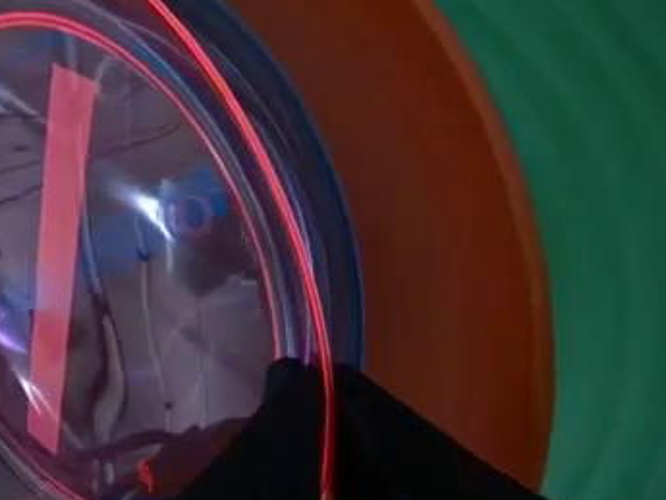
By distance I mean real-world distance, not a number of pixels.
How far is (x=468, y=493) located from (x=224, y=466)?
26 mm

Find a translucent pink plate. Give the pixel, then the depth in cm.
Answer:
(99, 228), 14.5 cm

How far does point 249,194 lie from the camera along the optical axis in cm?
13.2

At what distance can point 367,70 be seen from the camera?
0.478 feet

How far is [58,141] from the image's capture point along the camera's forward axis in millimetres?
145

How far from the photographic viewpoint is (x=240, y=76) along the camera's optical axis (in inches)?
5.20

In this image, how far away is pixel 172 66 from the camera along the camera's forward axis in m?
0.133

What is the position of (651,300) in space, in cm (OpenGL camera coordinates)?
(7.4, -1.2, -15.2)

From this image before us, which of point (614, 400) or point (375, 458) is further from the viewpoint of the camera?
point (614, 400)

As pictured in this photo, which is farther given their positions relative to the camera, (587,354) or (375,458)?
(587,354)

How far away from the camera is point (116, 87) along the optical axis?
0.138m

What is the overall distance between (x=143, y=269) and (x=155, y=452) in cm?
4.5

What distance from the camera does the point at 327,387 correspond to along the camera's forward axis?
0.098 m

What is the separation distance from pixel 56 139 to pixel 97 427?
71 millimetres

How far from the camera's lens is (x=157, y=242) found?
142 mm

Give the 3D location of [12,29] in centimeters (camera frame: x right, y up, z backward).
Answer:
(-7.4, 5.1, -14.1)

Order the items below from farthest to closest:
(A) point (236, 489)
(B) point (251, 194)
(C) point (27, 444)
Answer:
(C) point (27, 444) > (B) point (251, 194) > (A) point (236, 489)

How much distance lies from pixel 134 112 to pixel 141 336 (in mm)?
52
